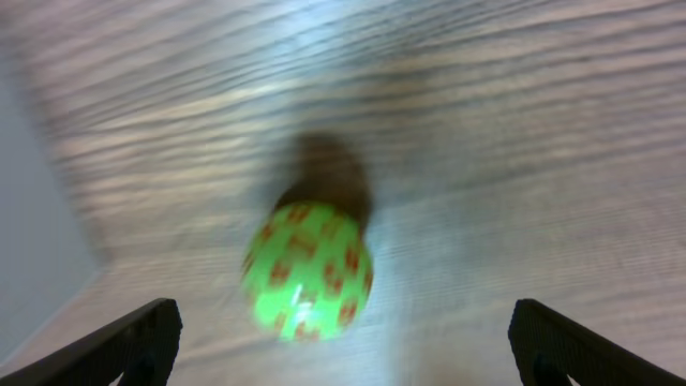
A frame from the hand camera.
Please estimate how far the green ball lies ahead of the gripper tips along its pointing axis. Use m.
0.048 m.
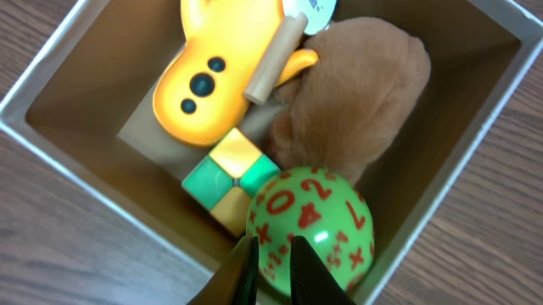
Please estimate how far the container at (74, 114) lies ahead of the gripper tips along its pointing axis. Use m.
0.080 m.
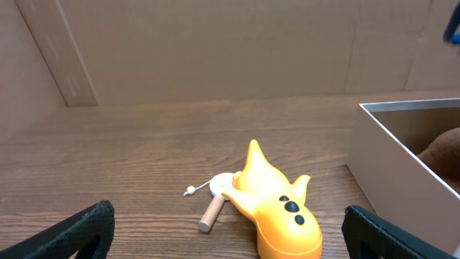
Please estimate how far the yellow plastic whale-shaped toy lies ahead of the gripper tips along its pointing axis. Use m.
0.115 m.
